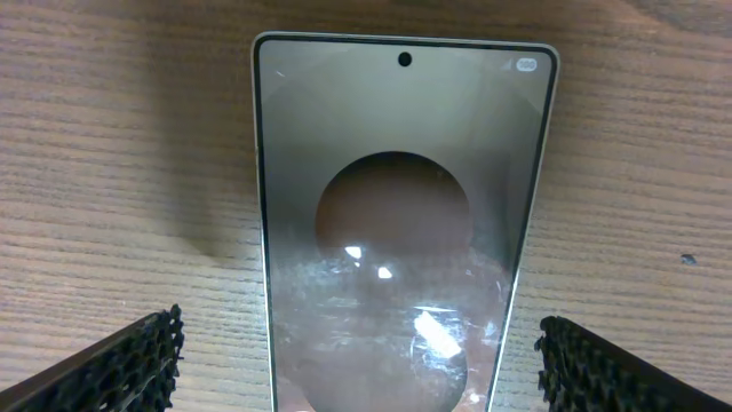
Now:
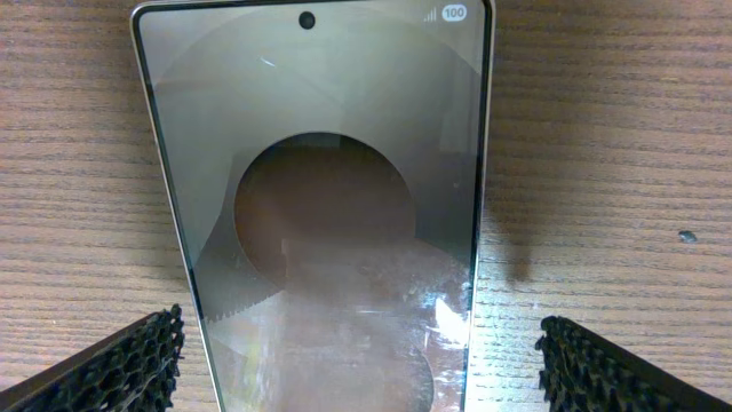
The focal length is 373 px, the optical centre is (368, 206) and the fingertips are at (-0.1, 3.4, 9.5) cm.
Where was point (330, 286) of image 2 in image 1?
[388, 283]
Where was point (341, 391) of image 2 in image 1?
[384, 379]
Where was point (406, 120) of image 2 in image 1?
[476, 148]
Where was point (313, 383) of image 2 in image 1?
[360, 369]
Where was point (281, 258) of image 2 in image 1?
[350, 256]
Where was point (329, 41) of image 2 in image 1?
[422, 78]
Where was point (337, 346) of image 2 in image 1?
[387, 336]
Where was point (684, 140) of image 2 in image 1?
[692, 179]
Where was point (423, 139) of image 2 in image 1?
[489, 166]
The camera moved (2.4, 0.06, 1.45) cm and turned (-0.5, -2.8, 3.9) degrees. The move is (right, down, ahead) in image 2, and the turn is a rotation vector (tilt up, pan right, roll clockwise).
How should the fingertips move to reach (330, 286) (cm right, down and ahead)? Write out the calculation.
Match in image 1: (388, 283)
Lens distortion: small
Corrected for the turn = (388, 283) rotated by (0.5, 2.8, -3.9) degrees = (411, 278)
Shift in x = 411 − 330 = 81 px
Pixels from centre = 411 − 368 = 43 px
Depth = (focal length × move right − pixels from centre × move ahead) ÷ shift = (373 × 2.4 − 43 × 1.45) ÷ 81 = (895.2 − 62.35) ÷ 81 = 832.85 ÷ 81 = 10.3 cm
Right of the camera = (x − centre x) × depth ÷ focal length = (330 − 368) × 10.3 ÷ 373 = -1.0 cm
Down from the camera = (y − centre y) × depth ÷ focal length = (286 − 206) × 10.3 ÷ 373 = 2.2 cm
From the fingertips = (right, down, depth) − fingertips = (-1.0, 2.2, 10.3) − (-0.1, 3.4, 9.5) = (-0.9, -1.2, 0.8) cm
If I closed now, would that point be between the fingertips? maybe
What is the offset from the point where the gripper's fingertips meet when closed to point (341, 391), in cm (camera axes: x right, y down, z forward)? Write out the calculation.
Match in image 1: (384, 379)
Lens distortion: small
Corrected for the turn = (384, 379) rotated by (0.5, 2.8, -3.9) degrees = (414, 374)
Shift in x = 414 − 341 = 73 px
Pixels from centre = 414 − 368 = 46 px
Depth = (focal length × move right − pixels from centre × move ahead) ÷ shift = (373 × 2.4 − 46 × 1.45) ÷ 73 = (895.2 − 66.7) ÷ 73 = 828.5 ÷ 73 = 11.3 cm
Right of the camera = (x − centre x) × depth ÷ focal length = (341 − 368) × 11.3 ÷ 373 = -0.8 cm
Down from the camera = (y − centre y) × depth ÷ focal length = (391 − 206) × 11.3 ÷ 373 = 5.6 cm
From the fingertips = (right, down, depth) − fingertips = (-0.8, 5.6, 11.3) − (-0.1, 3.4, 9.5) = (-0.7, 2.2, 1.8) cm
If I closed now, would that point be between the fingertips? no
